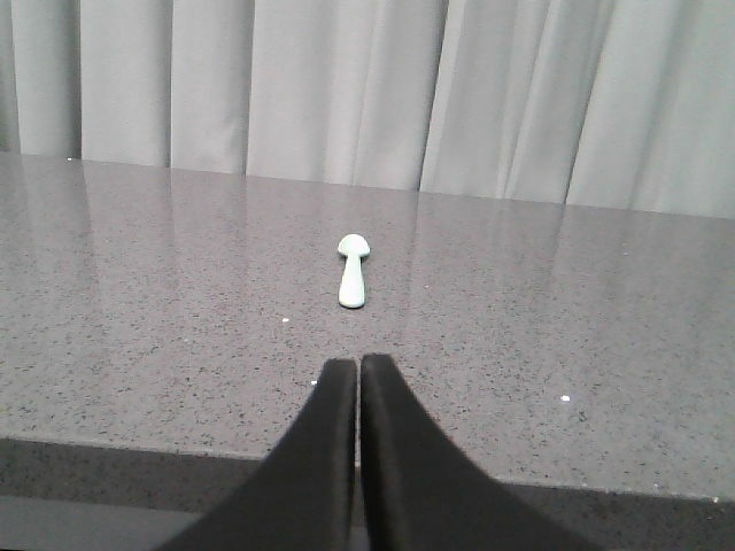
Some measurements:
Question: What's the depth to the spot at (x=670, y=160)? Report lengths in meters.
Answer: 0.886 m

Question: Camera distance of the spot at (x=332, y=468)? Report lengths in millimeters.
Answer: 77 mm

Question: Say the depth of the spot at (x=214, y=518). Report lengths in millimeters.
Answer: 65 mm

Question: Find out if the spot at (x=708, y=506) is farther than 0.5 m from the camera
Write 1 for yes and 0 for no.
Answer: 0

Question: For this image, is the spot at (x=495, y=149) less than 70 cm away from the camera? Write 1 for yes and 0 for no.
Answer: 0

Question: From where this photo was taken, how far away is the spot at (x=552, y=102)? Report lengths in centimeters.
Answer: 84.6 cm

